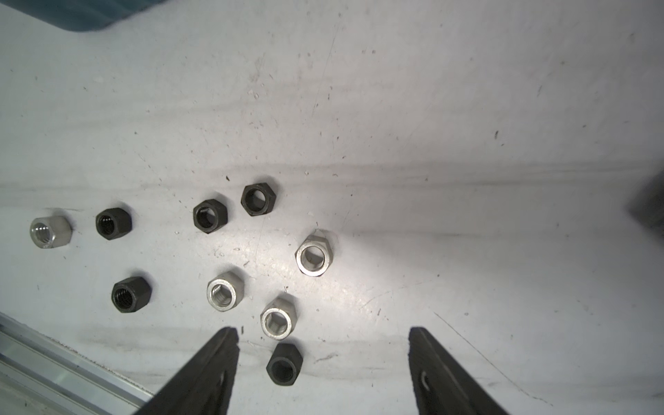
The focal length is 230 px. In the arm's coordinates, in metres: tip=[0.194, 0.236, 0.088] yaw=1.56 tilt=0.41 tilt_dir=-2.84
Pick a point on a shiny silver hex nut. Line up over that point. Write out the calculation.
Shiny silver hex nut: at (224, 287)
Where the gripper would land: (337, 275)
Offset right in the image ≈ -0.087 m
Offset up in the image ≈ -0.014 m
Image right, in the arm's axes = (cos(yaw), sin(yaw)) = (cos(1.56), sin(1.56)) = (0.011, 1.000)
Image up, in the arm's axes = (-sin(yaw), cos(yaw)) = (-1.000, 0.011)
Move = offset right * image right + offset up * image up = -0.087 * (0.011, 1.000) + (-0.014) * (-1.000, 0.011) = (0.013, -0.087) m
Goal = tip + move = (0.194, 0.236) + (0.013, -0.087) = (0.207, 0.149) m
Distance to move = sqrt(0.013^2 + (-0.087)^2) = 0.088 m
Lined up already (within 0.02 m)? 0.088 >= 0.02, so no
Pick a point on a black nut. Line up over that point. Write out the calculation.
Black nut: at (132, 291)
Where the gripper would land: (337, 275)
Offset right in the image ≈ -0.156 m
Offset up in the image ≈ -0.017 m
Image right, in the arm's axes = (cos(yaw), sin(yaw)) = (cos(1.56), sin(1.56)) = (0.011, 1.000)
Image up, in the arm's axes = (-sin(yaw), cos(yaw)) = (-1.000, 0.011)
Move = offset right * image right + offset up * image up = -0.156 * (0.011, 1.000) + (-0.017) * (-1.000, 0.011) = (0.015, -0.156) m
Goal = tip + move = (0.194, 0.236) + (0.015, -0.156) = (0.209, 0.080) m
Distance to move = sqrt(0.015^2 + (-0.156)^2) = 0.157 m
Lined up already (within 0.02 m)? 0.157 >= 0.02, so no
